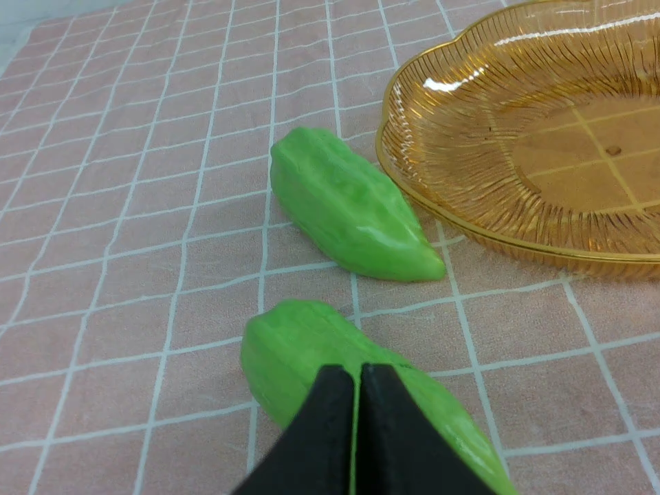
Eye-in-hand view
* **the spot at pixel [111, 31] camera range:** 65.8 centimeters.
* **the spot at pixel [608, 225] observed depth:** 29.7 centimeters.
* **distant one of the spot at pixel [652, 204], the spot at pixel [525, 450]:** The spot at pixel [652, 204].
